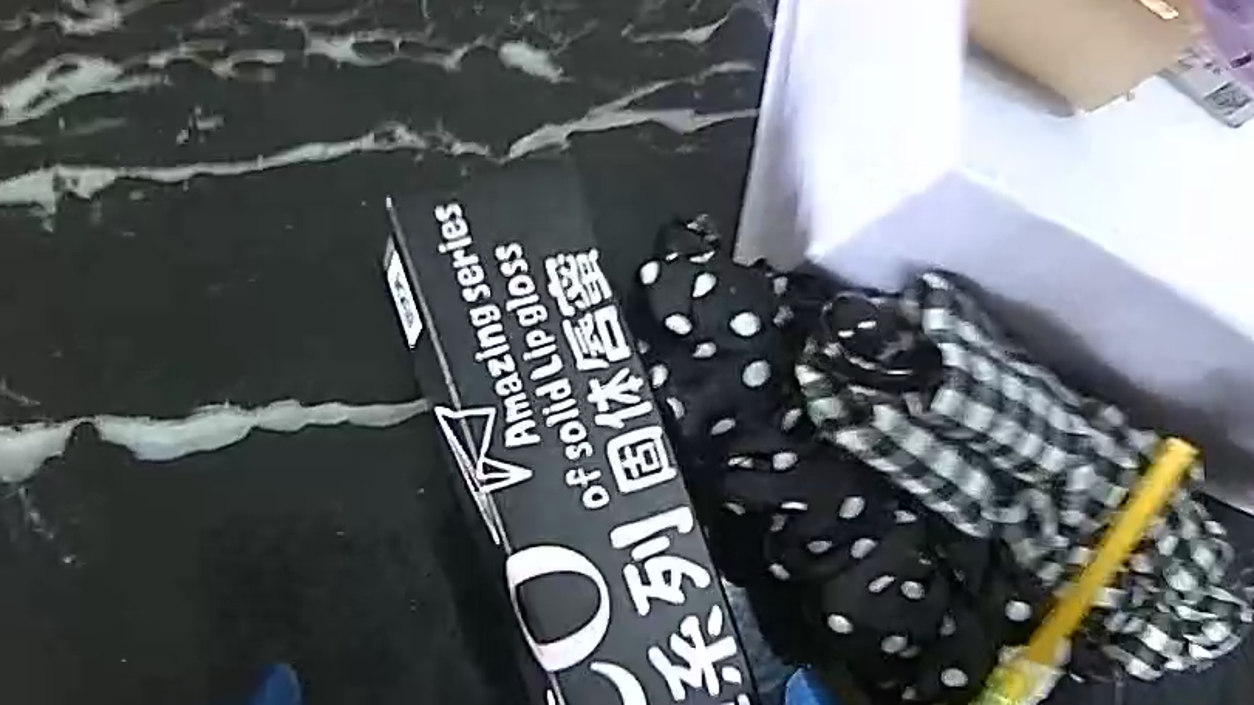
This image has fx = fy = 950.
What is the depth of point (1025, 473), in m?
0.12
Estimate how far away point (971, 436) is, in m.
0.11
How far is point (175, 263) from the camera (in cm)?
13.1
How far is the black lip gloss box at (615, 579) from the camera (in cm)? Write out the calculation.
Physical span ~ 2.5 cm
Opposite edges: (515, 616), (704, 547)
Span in pixels = sqrt((704 - 515)**2 + (616 - 547)**2) = 201 px
Depth = focal length * physical span / span in pixels = 950 * 2.5 / 201 = 11.8 cm
